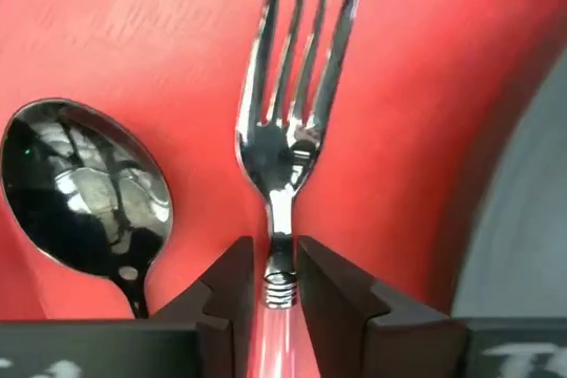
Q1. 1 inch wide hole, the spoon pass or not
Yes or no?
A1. no

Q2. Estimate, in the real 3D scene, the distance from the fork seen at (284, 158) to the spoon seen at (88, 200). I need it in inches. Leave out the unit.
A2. 2.1

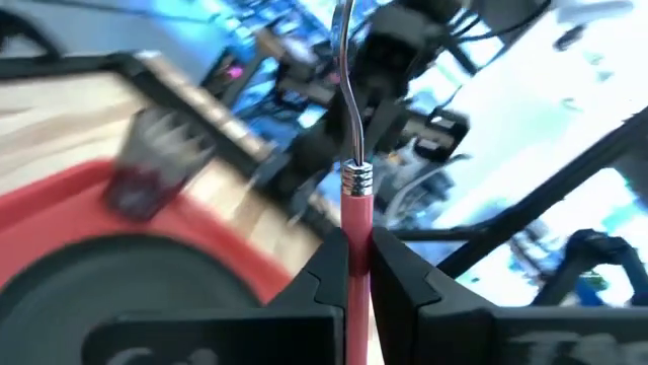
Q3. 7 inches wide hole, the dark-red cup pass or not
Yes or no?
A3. yes

